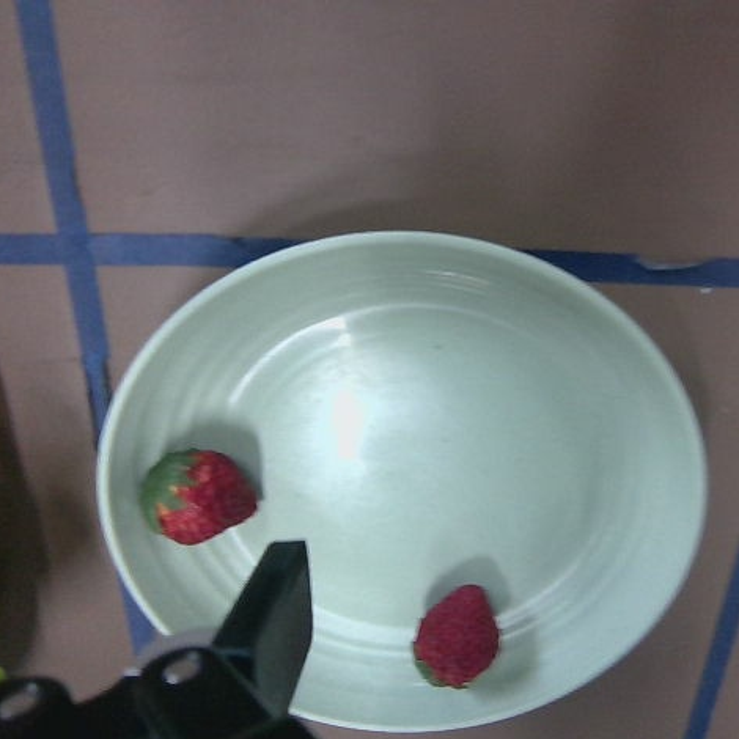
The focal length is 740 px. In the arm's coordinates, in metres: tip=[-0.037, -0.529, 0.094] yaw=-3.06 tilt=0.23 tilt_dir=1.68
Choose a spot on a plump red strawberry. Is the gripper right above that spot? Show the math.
Plump red strawberry: pixel (197, 494)
Where the gripper would land: (514, 377)
Gap right in the image ≈ -0.102 m
Gap up in the image ≈ -0.028 m
Image right, in the arm's axes = (cos(yaw), sin(yaw)) = (cos(-3.06), sin(-3.06)) = (-0.997, -0.082)
Image up, in the arm's axes = (-sin(yaw), cos(yaw)) = (0.082, -0.997)
Move = gap right · image right + gap up · image up = -0.102 · (-0.997, -0.082) + (-0.028) · (0.082, -0.997) = (0.099, 0.036) m
Goal = tip + move = (-0.037, -0.529) + (0.099, 0.036) = (0.062, -0.493) m
Distance to move = √(0.099² + 0.036²) = 0.105 m
Lined up (within 0.02 m)? 0.105 ≥ 0.02, so no
